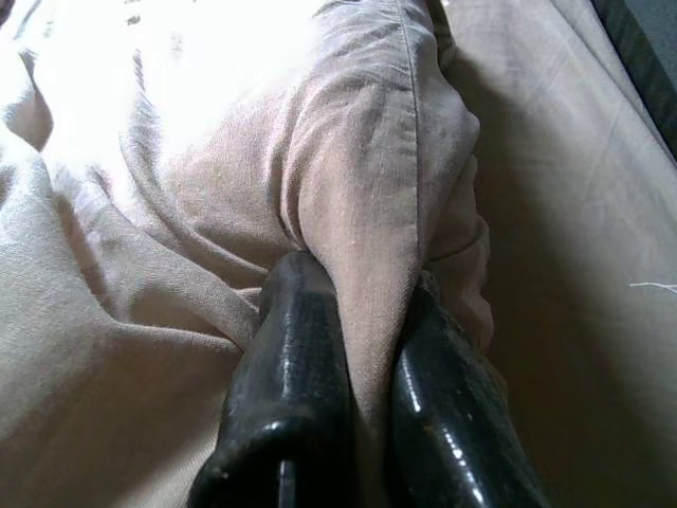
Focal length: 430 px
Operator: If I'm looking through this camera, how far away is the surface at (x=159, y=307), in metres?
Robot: It's roughly 0.088 metres from the lens.
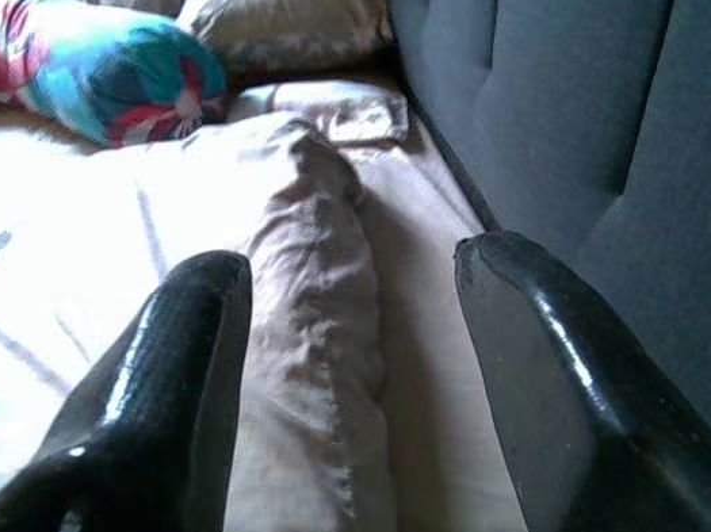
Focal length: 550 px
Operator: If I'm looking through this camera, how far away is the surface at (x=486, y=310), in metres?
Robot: It's roughly 0.089 metres from the lens.
